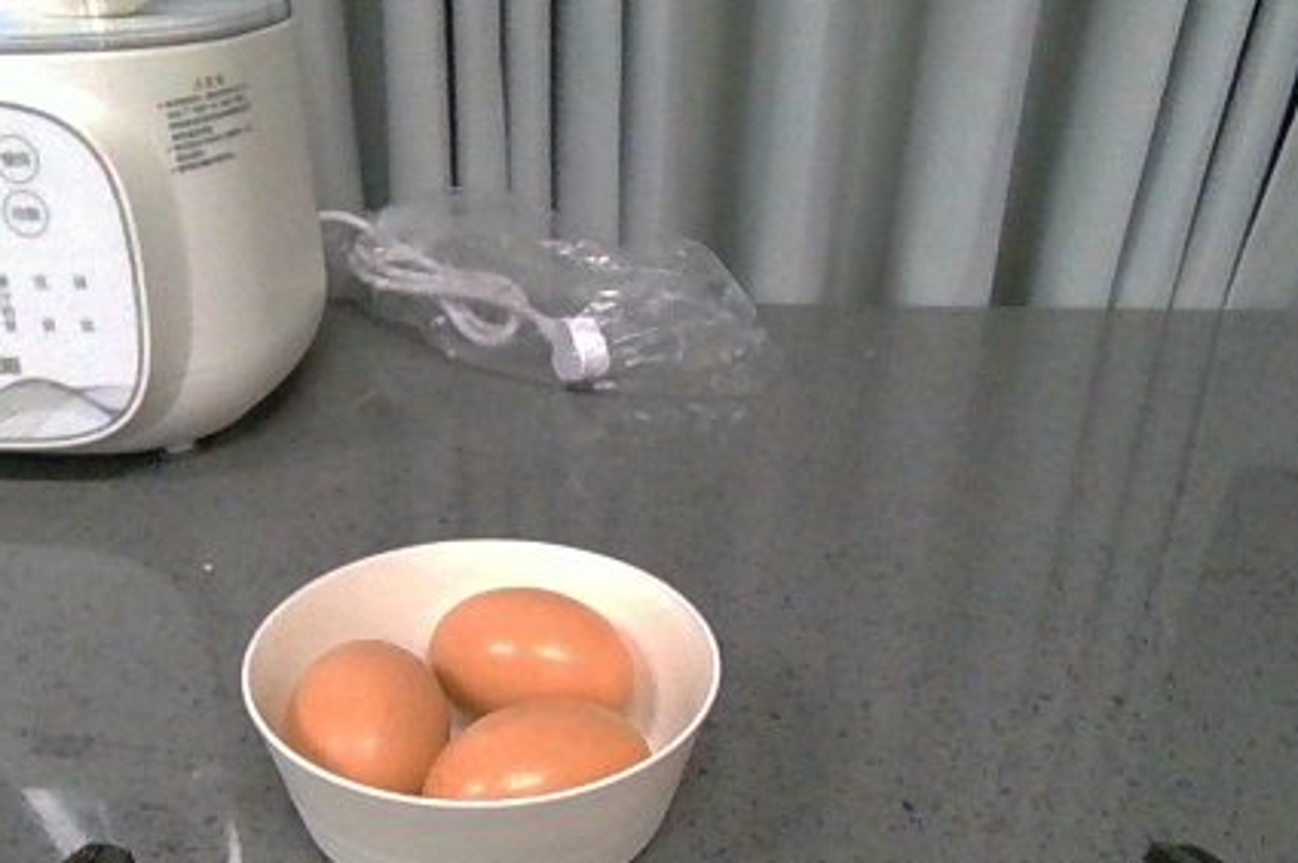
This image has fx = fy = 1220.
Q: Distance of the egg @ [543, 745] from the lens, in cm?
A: It's roughly 27.9 cm from the lens.
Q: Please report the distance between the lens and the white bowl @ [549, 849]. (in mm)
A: 275 mm, roughly.
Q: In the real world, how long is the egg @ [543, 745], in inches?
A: 1.9 in or so.
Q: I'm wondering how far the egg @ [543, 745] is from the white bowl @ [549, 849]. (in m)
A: Roughly 0.023 m in a straight line.
